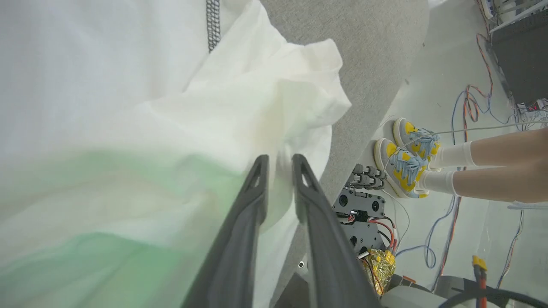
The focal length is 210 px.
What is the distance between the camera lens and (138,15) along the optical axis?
110mm

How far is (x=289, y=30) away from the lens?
16.3 centimetres

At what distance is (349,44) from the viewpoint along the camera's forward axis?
19.7 cm

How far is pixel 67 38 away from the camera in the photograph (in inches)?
3.65

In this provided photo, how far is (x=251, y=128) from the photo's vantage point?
0.132 metres

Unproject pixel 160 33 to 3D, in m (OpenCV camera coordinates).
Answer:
(-0.063, -0.063, 0.116)

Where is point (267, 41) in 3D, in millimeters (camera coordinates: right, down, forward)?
(-4, -74, 150)

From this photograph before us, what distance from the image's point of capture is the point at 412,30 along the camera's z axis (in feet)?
0.880

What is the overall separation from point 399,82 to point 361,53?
7.7 centimetres

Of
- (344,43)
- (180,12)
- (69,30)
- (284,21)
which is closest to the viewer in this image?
(69,30)

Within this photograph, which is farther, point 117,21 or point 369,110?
point 369,110

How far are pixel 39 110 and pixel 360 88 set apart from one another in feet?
0.741

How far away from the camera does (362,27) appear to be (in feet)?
0.690

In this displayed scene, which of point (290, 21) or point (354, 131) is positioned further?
point (354, 131)

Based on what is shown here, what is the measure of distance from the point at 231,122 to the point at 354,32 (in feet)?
0.525

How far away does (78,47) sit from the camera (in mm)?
96

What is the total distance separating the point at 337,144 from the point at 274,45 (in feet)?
0.318
